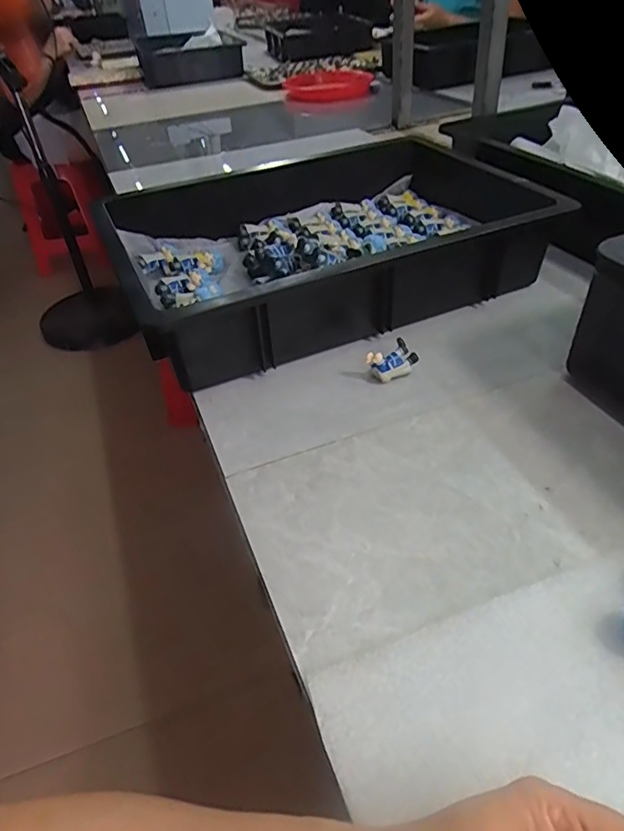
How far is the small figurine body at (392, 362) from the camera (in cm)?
49.8
